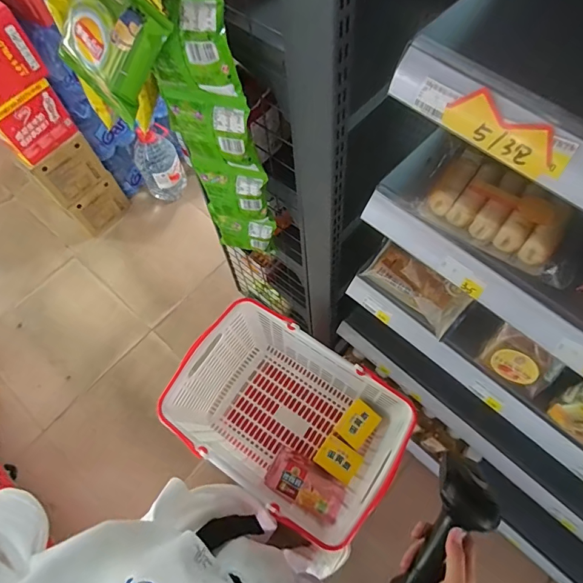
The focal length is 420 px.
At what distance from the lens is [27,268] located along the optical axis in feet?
5.18

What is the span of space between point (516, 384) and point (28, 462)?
1.41m

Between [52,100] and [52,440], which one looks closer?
[52,100]

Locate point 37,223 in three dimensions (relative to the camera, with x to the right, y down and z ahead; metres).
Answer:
(-0.985, -0.262, 1.621)

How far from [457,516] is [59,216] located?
5.580 ft

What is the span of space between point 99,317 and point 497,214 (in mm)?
1390

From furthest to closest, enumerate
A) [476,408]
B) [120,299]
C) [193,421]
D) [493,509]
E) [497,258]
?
1. [120,299]
2. [476,408]
3. [193,421]
4. [497,258]
5. [493,509]

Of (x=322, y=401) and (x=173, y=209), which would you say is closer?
(x=322, y=401)

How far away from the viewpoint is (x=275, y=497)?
80.7 centimetres

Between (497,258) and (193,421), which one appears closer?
(497,258)

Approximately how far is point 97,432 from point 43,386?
25.2 cm

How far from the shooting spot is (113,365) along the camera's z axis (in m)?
1.45

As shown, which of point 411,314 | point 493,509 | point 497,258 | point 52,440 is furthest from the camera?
point 52,440

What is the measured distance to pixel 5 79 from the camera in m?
1.12

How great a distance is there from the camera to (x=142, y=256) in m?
1.62

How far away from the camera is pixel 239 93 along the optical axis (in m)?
0.49

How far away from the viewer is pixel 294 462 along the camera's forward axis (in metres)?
0.84

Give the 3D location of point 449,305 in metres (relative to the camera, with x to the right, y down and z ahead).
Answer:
(0.264, 0.023, 0.699)

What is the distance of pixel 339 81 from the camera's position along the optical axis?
0.43 m

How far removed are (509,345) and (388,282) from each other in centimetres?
21.2

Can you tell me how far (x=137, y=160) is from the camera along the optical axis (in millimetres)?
1585

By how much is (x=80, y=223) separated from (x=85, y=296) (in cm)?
28.3

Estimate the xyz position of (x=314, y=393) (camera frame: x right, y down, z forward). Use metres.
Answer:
(0.055, 0.239, 0.985)
